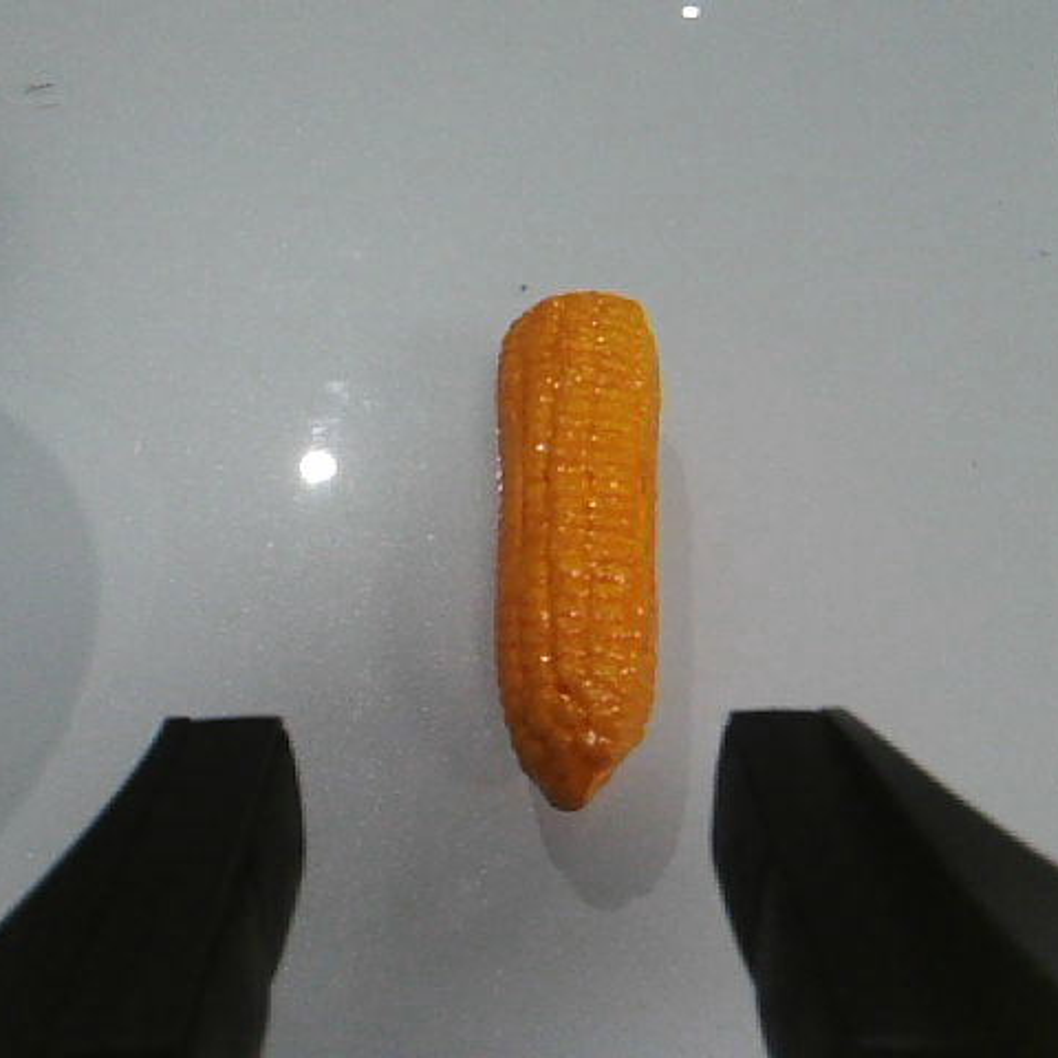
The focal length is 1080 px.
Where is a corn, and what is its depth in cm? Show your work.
Location: (578, 375)
Edge pixels: (575, 807), (580, 294)
Span in the image = sqrt((580 - 575)^2 + (807 - 294)^2) = 513 px
True span: about 13.1 cm
Distance = focal length * true span / span in the image = 1080 * 13.1 / 513 = 27.6 cm
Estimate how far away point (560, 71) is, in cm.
39.4
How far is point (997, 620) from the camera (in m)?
0.286
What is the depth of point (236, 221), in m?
0.363
